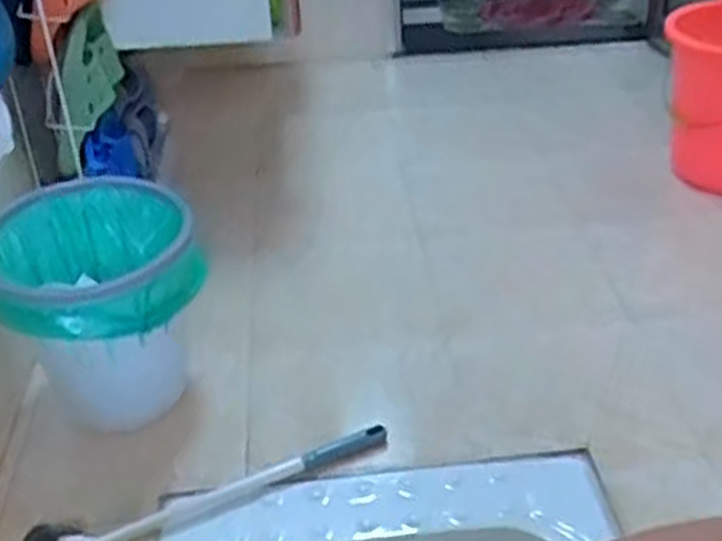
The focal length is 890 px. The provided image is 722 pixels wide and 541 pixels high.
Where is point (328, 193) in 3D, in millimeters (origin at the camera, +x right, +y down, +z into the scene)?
(-64, -153, 1767)

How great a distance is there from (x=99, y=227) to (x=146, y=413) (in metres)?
0.267

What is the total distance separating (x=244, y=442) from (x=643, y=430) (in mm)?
539

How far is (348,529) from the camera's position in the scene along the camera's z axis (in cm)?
110.6

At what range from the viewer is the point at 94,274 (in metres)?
1.264

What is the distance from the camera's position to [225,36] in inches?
68.43

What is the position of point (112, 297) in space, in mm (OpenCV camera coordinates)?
(-290, 31, 1069)

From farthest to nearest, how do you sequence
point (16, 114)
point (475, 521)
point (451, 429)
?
point (16, 114), point (451, 429), point (475, 521)

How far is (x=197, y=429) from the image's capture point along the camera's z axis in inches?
46.81

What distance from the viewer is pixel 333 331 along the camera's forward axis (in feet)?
4.353

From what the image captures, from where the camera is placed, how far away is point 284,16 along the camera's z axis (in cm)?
153.7

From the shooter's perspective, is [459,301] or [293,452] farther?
[459,301]

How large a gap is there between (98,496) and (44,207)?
0.383 meters

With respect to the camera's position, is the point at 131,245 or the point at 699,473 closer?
the point at 699,473

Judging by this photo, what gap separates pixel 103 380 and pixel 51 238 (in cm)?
22.6

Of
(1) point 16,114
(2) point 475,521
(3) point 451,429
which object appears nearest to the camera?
(2) point 475,521

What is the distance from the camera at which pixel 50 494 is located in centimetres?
114.6

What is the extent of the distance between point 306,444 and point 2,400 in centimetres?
38.2

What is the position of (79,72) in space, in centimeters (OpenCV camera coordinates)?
(-40.7, -28.7, 132.1)

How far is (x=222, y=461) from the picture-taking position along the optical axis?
1.186 metres

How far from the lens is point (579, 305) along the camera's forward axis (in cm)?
141.8

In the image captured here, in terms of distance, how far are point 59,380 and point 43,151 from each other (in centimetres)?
43.0

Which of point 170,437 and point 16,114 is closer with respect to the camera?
point 170,437
